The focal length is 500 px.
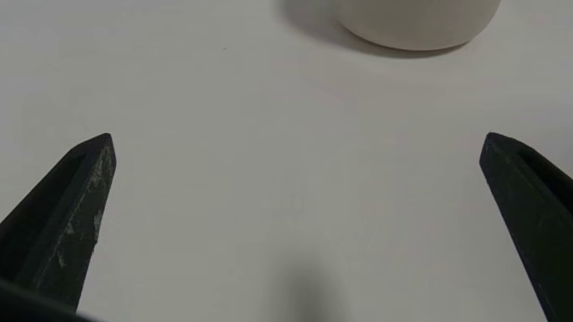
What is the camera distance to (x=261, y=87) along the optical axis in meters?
0.29

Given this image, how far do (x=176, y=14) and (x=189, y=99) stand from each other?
9.6 centimetres

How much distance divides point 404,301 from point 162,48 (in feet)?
0.69

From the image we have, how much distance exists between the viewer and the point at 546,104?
0.28 meters

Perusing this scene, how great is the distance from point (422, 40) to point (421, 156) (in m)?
0.09

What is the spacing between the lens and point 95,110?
27.0 centimetres

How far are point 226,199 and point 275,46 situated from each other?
12.6 centimetres

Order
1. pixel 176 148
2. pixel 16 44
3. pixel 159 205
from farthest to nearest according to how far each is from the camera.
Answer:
pixel 16 44 > pixel 176 148 > pixel 159 205

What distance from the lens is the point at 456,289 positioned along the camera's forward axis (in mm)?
200

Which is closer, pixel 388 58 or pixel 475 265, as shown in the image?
pixel 475 265

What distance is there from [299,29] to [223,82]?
73 mm

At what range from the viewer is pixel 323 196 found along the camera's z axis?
231mm

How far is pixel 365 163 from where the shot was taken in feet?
0.81

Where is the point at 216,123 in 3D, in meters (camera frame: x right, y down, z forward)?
(-0.037, -0.020, 0.264)

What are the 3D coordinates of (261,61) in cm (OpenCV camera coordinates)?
(-1.5, -6.1, 30.3)

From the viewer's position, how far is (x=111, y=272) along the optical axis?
0.20m

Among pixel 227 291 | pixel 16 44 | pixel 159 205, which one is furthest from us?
pixel 16 44

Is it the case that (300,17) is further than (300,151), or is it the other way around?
(300,17)

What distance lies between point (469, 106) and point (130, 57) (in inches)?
7.89

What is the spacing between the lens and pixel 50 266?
7.5 cm

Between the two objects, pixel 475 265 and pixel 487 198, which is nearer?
pixel 475 265

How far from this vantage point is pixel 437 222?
8.73 inches

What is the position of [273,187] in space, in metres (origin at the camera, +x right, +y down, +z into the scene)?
(-0.006, 0.012, 0.235)
